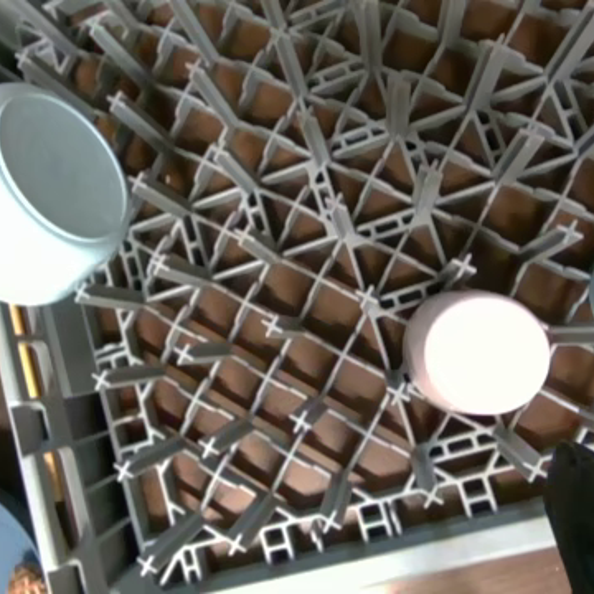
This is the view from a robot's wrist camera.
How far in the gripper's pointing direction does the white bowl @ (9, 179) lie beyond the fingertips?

16.9 cm.

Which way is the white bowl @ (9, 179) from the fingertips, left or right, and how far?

12.1 cm left.

